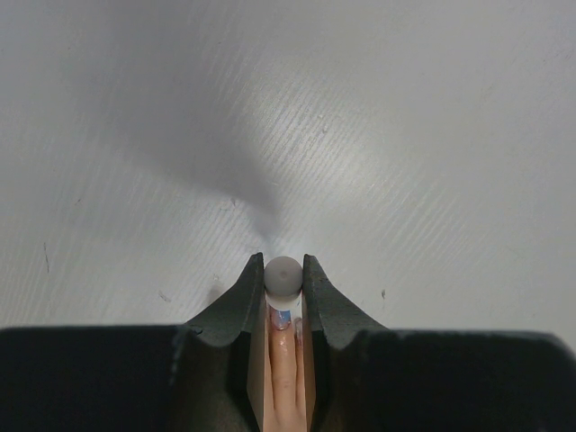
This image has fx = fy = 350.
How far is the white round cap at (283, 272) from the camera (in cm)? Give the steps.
Actual size ≈ 1.5 cm
Opposite edges: (283, 256), (283, 296)
Size in pixels = 296 − 256 = 40 px
Distance from the camera = focal length × actual size ÷ size in pixels = 350 × 1.5 ÷ 40 = 13.1 cm
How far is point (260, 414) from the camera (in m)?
0.089
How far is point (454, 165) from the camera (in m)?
0.184
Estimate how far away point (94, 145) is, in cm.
14.6
